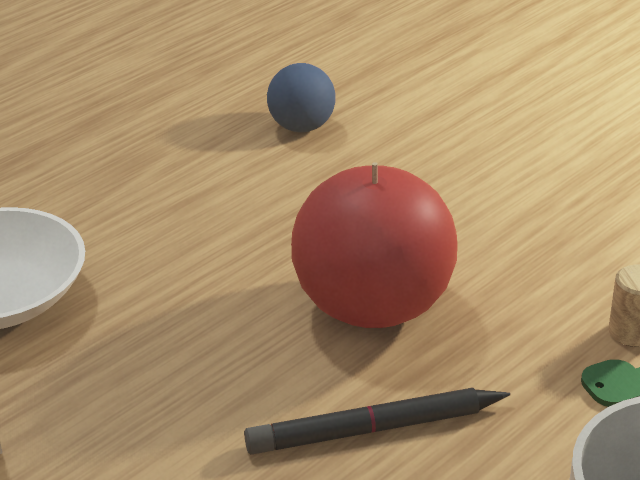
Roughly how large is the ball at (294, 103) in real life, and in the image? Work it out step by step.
True size ≈ 3.9 cm
Endpoints: (277, 121), (325, 73)
Size in pixels = √((325 − 277)² + (121 − 73)²) = 68 px
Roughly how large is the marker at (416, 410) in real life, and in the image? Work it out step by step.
True size ≈ 12.0 cm
Endpoints: (245, 442), (510, 393)
Size in pixels = √((510 − 245)² + (442 − 393)²) = 269 px
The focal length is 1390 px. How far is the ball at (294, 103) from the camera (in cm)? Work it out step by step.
Depth = focal length × true size ÷ size in pixels = 1390 × 3.9 ÷ 68 = 79.7 cm
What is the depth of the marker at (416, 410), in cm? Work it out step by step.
Depth = focal length × true size ÷ size in pixels = 1390 × 12.0 ÷ 269 = 62.0 cm
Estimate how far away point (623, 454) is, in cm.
50.7
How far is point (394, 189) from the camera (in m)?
0.630
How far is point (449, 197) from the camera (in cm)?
75.1
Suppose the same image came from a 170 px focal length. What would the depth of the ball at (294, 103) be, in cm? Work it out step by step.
Depth = focal length × true size ÷ size in pixels = 170 × 3.9 ÷ 68 = 9.8 cm
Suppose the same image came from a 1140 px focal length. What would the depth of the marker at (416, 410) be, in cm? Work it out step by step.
Depth = focal length × true size ÷ size in pixels = 1140 × 12.0 ÷ 269 = 50.9 cm
